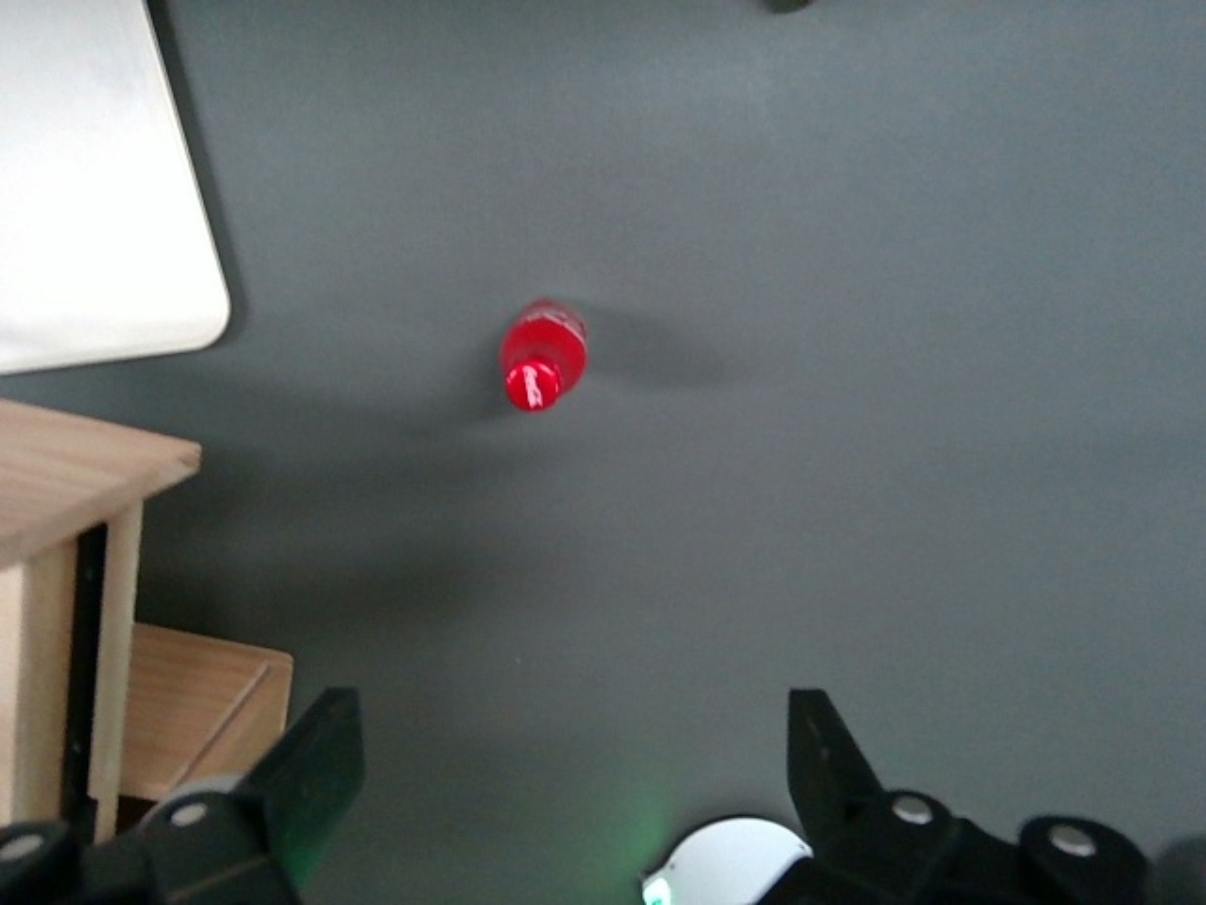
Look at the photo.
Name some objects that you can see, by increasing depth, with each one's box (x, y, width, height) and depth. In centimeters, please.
1. wooden shelf: [0, 400, 202, 168], 33.1 cm
2. red bottle: [499, 300, 89, 111], 38.2 cm
3. silver laptop: [0, 0, 230, 373], 51.7 cm
4. wooden shelf: [121, 624, 171, 177], 52.8 cm

